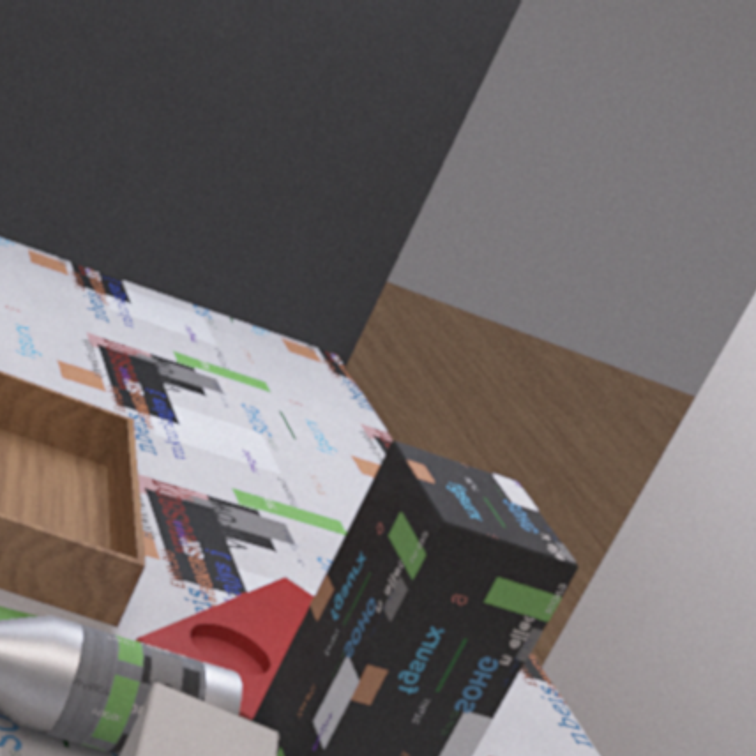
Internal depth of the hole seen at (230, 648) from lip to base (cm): 0.8 centimetres
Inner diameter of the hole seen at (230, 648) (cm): 4.1 centimetres
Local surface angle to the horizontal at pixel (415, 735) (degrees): 90°
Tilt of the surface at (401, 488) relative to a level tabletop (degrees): 90°
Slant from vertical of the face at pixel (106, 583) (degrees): 0°
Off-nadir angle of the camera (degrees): 75°
